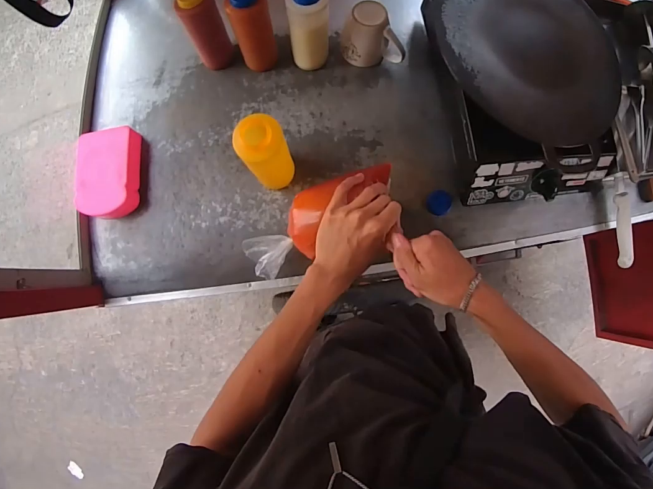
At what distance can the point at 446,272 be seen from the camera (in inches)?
16.17

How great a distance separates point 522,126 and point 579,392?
1.153ft

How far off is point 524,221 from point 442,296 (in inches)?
11.33

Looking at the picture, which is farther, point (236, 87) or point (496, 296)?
point (236, 87)

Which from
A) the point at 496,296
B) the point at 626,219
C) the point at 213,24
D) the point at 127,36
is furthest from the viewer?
the point at 127,36

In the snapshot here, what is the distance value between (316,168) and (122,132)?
1.089ft

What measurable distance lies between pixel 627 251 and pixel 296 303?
1.943 ft

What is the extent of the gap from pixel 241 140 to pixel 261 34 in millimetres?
217

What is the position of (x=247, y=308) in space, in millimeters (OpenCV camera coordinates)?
(-339, 272, 1591)

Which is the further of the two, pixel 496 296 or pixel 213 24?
pixel 213 24

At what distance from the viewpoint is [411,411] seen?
0.982 feet

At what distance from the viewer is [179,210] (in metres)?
0.595

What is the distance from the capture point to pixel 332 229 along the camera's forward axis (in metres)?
0.468

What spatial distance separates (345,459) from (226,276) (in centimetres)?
38.7

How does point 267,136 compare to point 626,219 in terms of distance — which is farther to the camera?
point 626,219

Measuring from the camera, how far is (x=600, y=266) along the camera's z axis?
3.739 ft

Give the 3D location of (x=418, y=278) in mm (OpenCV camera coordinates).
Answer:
(105, 39, 431)

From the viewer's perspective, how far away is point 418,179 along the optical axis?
1.938 ft

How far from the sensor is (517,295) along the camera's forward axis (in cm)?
149.7

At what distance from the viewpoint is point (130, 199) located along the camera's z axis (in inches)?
22.35

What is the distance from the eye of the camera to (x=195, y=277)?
0.588 metres

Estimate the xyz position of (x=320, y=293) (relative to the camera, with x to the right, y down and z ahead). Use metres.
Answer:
(-0.007, 0.060, 0.461)

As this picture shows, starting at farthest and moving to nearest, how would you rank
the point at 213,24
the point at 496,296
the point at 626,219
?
the point at 626,219, the point at 213,24, the point at 496,296
